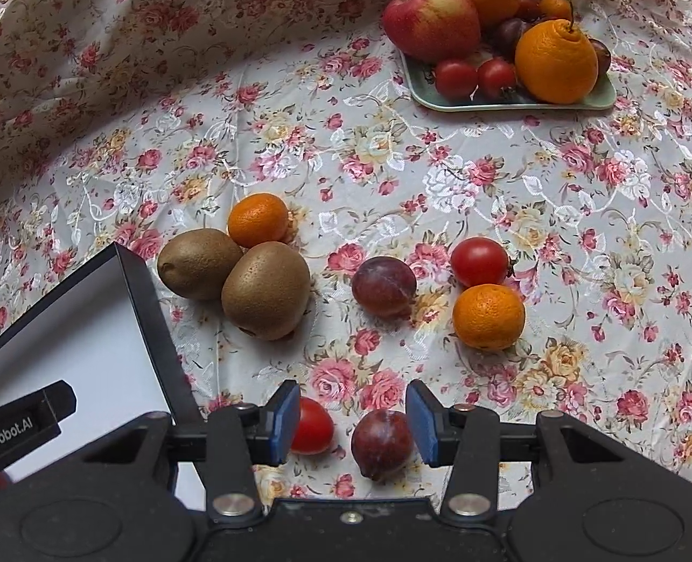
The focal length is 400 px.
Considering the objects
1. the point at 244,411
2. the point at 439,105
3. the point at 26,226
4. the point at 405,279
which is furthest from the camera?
the point at 26,226

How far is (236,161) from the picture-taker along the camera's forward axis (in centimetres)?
28.9

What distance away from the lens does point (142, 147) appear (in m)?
0.316

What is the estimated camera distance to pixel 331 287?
254 mm

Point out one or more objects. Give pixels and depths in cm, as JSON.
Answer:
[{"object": "tomato", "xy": [313, 425], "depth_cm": 20.9}]

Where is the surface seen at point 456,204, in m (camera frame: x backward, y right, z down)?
(-0.257, 0.073, -0.051)

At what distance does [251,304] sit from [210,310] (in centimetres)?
6.2

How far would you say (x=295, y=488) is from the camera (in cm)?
22.0

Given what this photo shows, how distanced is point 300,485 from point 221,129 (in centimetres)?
27.2

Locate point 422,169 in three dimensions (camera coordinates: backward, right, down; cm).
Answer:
(-26.8, 5.3, -7.7)

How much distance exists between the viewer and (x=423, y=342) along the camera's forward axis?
0.769 ft

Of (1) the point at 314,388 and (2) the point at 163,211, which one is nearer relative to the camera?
(1) the point at 314,388

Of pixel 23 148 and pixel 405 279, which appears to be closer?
pixel 405 279

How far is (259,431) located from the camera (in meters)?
0.091

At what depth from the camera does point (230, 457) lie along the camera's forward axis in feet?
0.226

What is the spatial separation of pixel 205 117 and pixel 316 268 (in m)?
0.174

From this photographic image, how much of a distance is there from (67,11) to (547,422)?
46.0 centimetres

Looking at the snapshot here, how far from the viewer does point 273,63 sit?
322 millimetres
